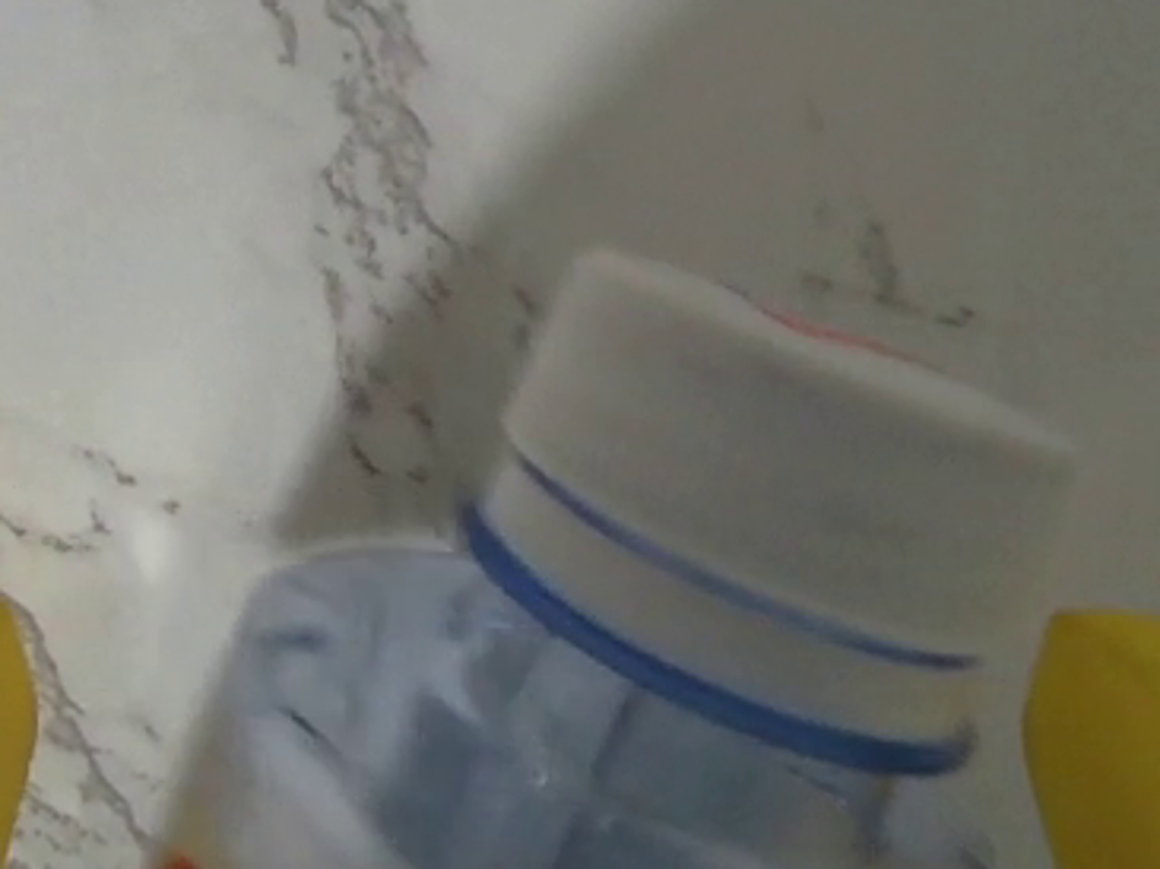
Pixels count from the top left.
<question>Viewing this photo on a small screen that starts at the top and scrolls down, which of the bottle at pixel column 578, row 775 or the white cap at pixel column 755, row 505 comes into view last? Return JSON.</question>
<answer>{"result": "the bottle"}</answer>
<question>If the robot exchanged the positions of the bottle at pixel column 578, row 775 and the white cap at pixel column 755, row 505, would the white cap at pixel column 755, row 505 appear on the right or left of the bottle at pixel column 578, row 775? Return JSON.</question>
<answer>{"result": "left"}</answer>
<question>In pixel coordinates with the origin at the top-left and y increasing downward, which has the larger y value: the white cap at pixel column 755, row 505 or the bottle at pixel column 578, row 775? Return JSON.</question>
<answer>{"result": "the bottle"}</answer>
<question>Tap the bottle at pixel column 578, row 775 on its side farthest from the white cap at pixel column 755, row 505. Does it scoot right or left as the camera sees it? Return JSON.</question>
<answer>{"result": "right"}</answer>
